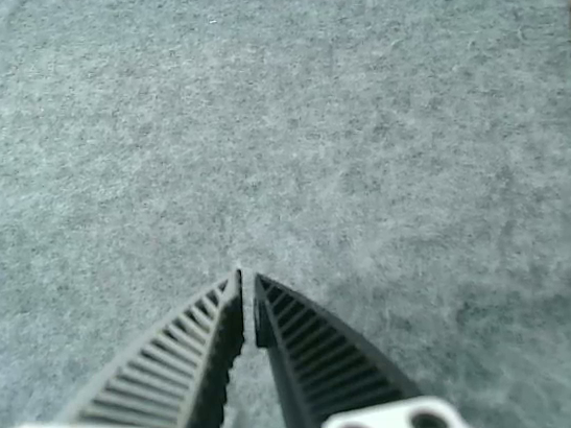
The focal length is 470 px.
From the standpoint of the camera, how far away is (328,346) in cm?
9.7

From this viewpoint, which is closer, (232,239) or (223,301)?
(223,301)

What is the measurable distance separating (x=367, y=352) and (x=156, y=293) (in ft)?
0.391

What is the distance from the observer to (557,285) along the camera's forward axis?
0.168 m

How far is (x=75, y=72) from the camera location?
252 millimetres

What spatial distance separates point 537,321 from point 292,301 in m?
0.101

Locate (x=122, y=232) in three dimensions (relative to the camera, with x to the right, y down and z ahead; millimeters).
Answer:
(-69, 8, 202)

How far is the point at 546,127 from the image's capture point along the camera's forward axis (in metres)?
0.197

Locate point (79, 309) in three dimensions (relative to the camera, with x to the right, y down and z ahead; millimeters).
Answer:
(-83, 38, 192)

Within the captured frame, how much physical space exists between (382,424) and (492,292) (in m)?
0.116

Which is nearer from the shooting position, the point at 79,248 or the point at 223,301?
the point at 223,301

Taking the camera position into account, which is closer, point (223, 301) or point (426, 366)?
point (223, 301)

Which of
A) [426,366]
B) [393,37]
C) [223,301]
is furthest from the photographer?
[393,37]

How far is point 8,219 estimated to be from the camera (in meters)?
0.217

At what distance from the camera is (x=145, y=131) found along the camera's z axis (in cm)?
22.7

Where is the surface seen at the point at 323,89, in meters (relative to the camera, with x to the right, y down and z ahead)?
(0.017, -0.058, 0.216)

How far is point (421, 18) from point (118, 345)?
0.669 feet

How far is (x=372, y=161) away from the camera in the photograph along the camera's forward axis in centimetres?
20.1

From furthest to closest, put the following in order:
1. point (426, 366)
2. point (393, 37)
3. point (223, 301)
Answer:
point (393, 37) → point (426, 366) → point (223, 301)

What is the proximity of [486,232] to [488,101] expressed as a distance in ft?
0.209

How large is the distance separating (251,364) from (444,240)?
0.087 m

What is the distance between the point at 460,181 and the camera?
0.191 meters

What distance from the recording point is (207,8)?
251mm
